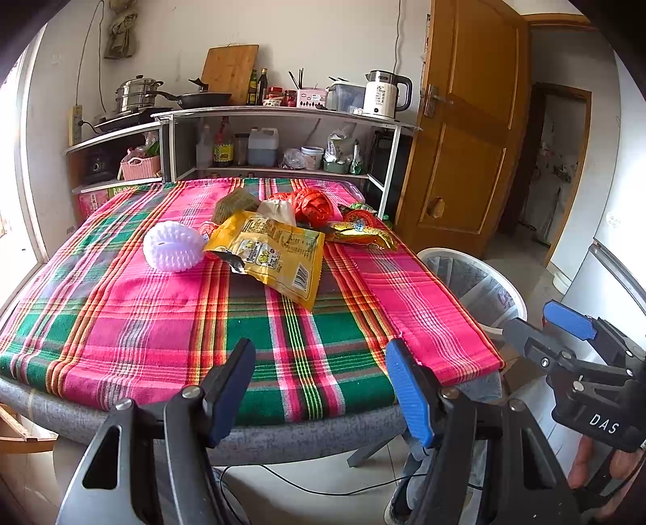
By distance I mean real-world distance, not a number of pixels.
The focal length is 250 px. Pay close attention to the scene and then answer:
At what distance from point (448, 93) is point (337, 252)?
3.939 feet

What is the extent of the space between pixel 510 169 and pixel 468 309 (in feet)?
4.396

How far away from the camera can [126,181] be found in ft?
2.863

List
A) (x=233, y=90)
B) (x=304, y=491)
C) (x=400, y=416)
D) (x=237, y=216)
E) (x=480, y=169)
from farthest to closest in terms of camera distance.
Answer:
(x=480, y=169) → (x=233, y=90) → (x=304, y=491) → (x=237, y=216) → (x=400, y=416)

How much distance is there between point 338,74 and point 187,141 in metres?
0.923

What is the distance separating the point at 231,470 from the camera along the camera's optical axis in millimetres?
444

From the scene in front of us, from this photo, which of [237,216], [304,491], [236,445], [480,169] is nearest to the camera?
[236,445]

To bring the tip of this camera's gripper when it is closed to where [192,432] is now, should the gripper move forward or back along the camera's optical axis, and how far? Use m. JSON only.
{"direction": "back", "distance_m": 0.077}

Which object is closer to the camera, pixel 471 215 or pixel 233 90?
pixel 233 90

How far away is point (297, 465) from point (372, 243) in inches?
21.47

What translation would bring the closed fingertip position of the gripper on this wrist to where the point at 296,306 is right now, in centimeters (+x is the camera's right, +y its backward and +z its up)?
(-2.1, -9.9, 0.8)

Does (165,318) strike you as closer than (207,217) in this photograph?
Yes

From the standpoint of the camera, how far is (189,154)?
107.1cm

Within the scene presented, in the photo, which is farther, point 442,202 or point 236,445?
point 442,202

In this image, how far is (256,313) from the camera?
21.5 cm

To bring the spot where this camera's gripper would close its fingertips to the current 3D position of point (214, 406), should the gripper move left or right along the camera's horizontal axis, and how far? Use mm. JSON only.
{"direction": "left", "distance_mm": 33}

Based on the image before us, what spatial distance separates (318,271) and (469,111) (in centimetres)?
134.3

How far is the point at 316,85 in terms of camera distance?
96.2 cm

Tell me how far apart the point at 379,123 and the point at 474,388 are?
111.2 cm

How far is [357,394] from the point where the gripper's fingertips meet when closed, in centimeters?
5.6

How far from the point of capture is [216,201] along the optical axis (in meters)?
0.433

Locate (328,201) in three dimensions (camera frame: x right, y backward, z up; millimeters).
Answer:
(12, -323, 102)

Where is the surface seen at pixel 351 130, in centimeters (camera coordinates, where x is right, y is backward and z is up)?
(17.0, -112.3, 76.8)

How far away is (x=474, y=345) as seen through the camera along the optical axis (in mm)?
208

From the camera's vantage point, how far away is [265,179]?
0.563m

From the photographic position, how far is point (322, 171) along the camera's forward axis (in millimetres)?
1271

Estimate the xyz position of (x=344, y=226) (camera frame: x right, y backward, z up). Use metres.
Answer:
(0.033, -0.328, 0.069)
